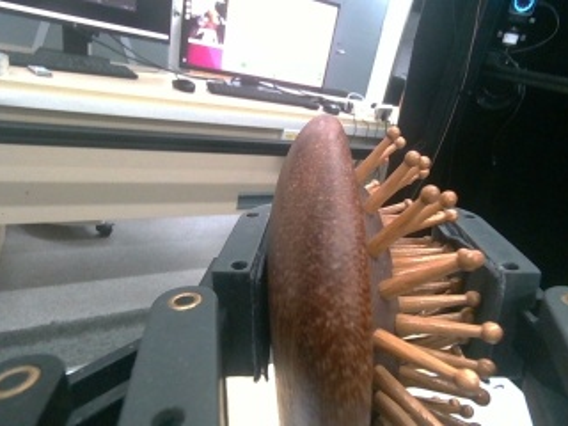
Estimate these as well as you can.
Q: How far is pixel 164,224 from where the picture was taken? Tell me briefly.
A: Along the camera's viewing axis, pixel 164,224 is 1987 mm out.
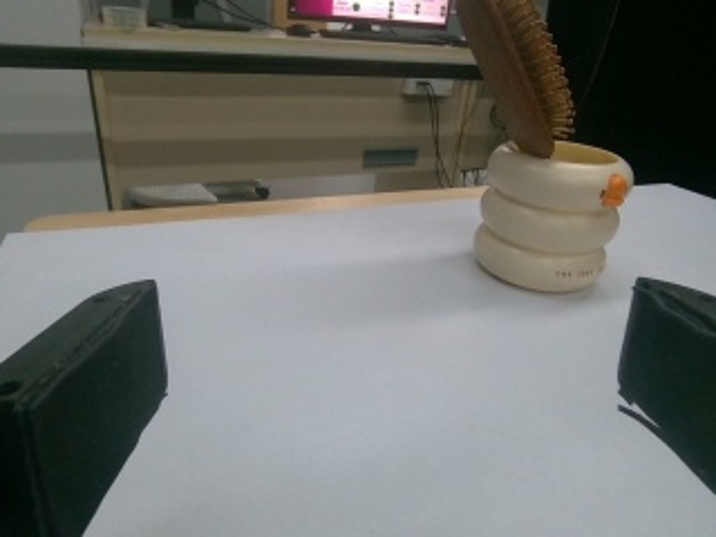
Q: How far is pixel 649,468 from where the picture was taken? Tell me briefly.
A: Along the camera's viewing axis, pixel 649,468 is 230 mm out.
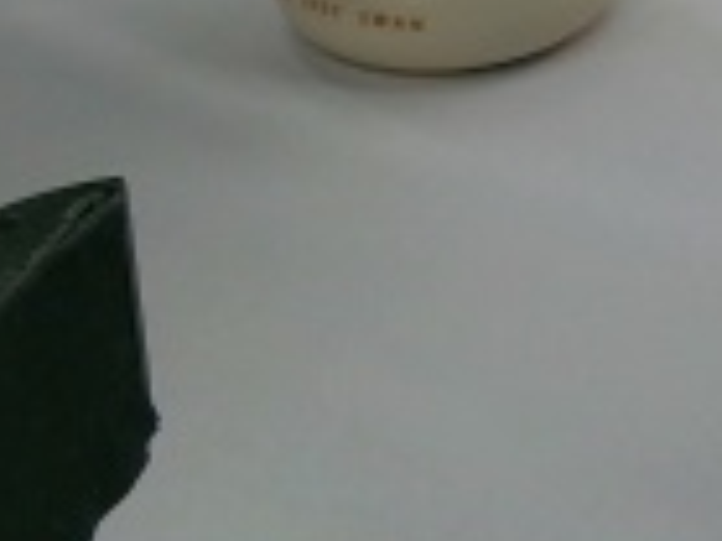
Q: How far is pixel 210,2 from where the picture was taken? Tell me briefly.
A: Along the camera's viewing axis, pixel 210,2 is 363 mm out.
